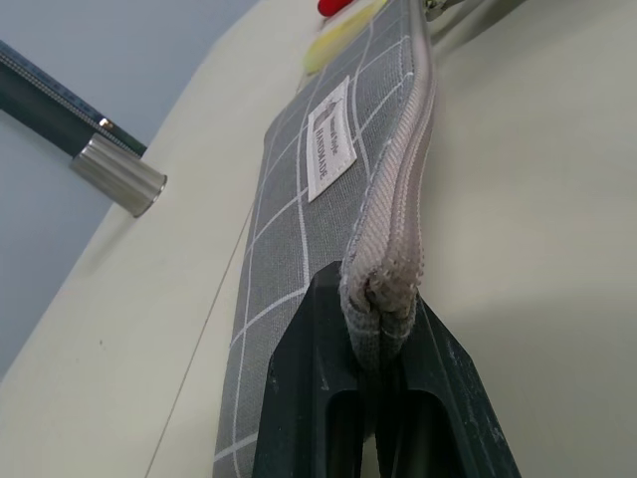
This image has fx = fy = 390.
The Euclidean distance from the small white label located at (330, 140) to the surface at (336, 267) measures 7.4 cm.
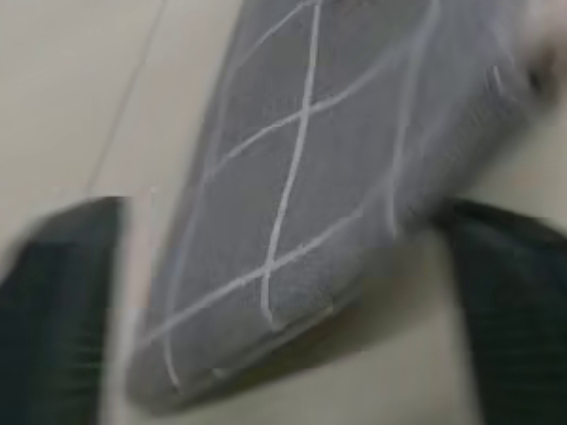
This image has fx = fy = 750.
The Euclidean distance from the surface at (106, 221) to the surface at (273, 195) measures 6.2 cm.
